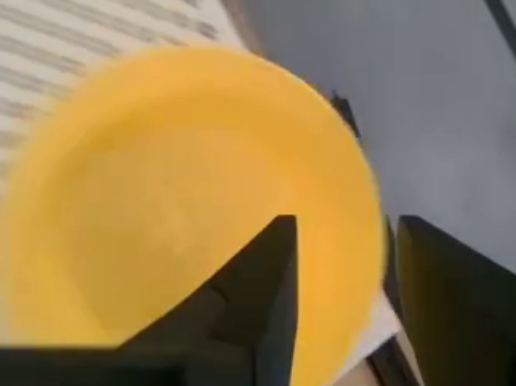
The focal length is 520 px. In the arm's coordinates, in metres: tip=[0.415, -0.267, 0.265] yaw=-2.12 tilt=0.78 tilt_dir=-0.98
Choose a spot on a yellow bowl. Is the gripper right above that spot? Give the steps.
Yellow bowl: at (193, 146)
Going straight down, the gripper lands at: (202, 290)
Gap right in the image ≈ -0.012 m
Gap up in the image ≈ 0.052 m
Image right, in the arm's axes = (cos(yaw), sin(yaw)) = (cos(-2.12), sin(-2.12)) = (-0.522, -0.853)
Image up, in the arm's axes = (-sin(yaw), cos(yaw)) = (0.853, -0.522)
Move = gap right · image right + gap up · image up = -0.012 · (-0.522, -0.853) + 0.052 · (0.853, -0.522) = (0.051, -0.017) m
New position = tip + move = (0.415, -0.267) + (0.051, -0.017) = (0.466, -0.284) m
Distance to move = √(0.051² + (-0.017)²) = 0.054 m
Lined up (within 0.02 m)? 0.054 ≥ 0.02, so no
